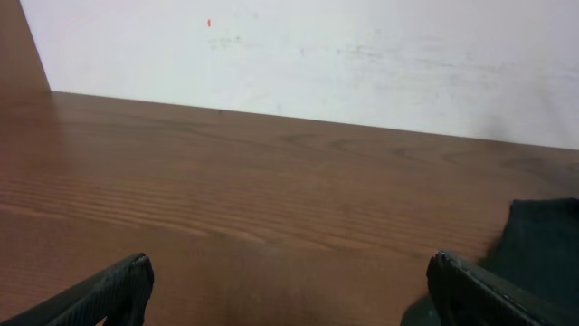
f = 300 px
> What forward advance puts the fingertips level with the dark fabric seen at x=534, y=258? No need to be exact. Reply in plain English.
The forward offset of the dark fabric seen at x=534, y=258 from the gripper's fingertips along the tool axis is 7 in.
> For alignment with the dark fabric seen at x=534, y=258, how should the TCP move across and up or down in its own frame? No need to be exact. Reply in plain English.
In the tool frame, pointing the fingers straight at the dark fabric seen at x=534, y=258 calls for a shift of 11 in right and 7 in down.
